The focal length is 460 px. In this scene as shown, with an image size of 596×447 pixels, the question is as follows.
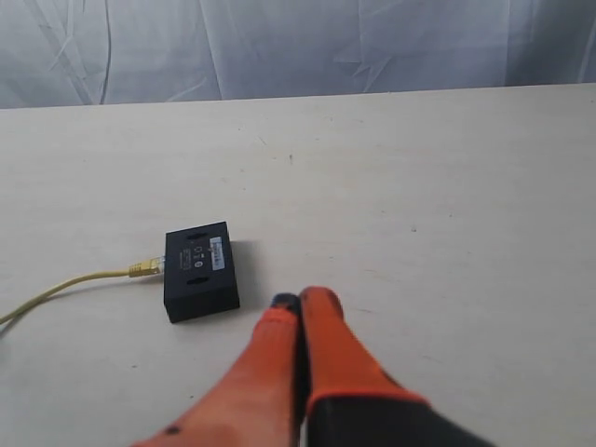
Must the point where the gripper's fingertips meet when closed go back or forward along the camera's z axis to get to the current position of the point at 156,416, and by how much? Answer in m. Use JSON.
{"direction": "forward", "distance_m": 0.169}

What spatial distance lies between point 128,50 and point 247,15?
0.225 m

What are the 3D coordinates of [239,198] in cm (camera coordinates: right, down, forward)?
(-6.0, -0.6, 47.9)

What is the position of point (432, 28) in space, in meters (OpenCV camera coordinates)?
(0.209, -0.272, 0.715)

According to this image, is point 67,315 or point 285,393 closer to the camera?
point 285,393

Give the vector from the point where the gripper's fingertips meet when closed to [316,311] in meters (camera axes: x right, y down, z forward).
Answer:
(0.003, -0.009, -0.016)

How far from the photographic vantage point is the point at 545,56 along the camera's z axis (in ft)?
2.351

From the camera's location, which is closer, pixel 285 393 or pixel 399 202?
pixel 285 393

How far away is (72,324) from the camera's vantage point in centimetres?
35.6

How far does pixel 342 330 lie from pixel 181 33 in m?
0.775

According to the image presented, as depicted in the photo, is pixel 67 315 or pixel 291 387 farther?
pixel 67 315

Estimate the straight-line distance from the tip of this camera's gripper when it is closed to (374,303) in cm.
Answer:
23.9

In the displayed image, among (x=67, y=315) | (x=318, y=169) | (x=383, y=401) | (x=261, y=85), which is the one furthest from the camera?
(x=261, y=85)

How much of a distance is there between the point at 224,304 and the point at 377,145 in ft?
0.943

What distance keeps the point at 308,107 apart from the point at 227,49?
0.223m

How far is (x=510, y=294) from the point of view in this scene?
1.131ft

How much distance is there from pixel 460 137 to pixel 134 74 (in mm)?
586

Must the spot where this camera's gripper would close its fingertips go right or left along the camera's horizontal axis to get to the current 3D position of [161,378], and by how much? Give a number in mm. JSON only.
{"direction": "left", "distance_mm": 93}

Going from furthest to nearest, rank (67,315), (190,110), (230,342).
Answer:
(190,110)
(67,315)
(230,342)

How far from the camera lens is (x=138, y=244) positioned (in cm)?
42.9

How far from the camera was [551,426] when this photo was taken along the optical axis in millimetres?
264

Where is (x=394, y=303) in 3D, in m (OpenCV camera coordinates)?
(0.073, 0.075, 0.347)

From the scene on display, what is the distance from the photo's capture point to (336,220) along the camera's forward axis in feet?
1.427

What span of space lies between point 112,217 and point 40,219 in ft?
0.250

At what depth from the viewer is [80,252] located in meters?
0.427

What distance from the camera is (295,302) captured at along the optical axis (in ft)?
0.366

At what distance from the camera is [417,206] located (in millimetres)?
442
